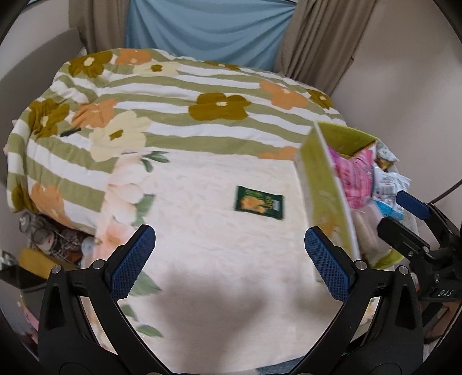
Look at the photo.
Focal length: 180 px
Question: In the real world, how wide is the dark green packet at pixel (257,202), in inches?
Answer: 1.9 in

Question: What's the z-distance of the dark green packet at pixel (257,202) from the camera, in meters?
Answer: 0.344 m

